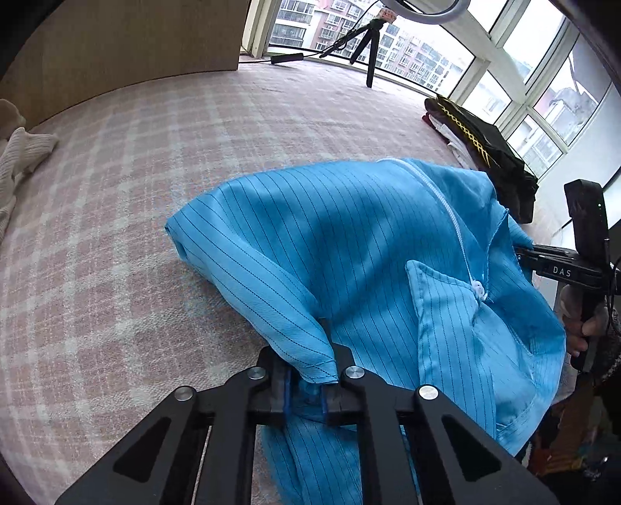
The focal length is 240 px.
1. Would you say the pink plaid bed cover located at (136, 175) or the blue pinstriped zip jacket located at (349, 249) is farther from the camera?
pink plaid bed cover
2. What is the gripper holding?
The gripper is holding a blue pinstriped garment.
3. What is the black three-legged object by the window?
a small tripod
4. Is the distance from the camera to the white zip located at (458, 232) smaller than the distance from the camera to the spot at (132, 402)?
no
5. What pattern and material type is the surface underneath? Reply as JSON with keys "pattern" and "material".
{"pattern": "plaid", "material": "fabric"}
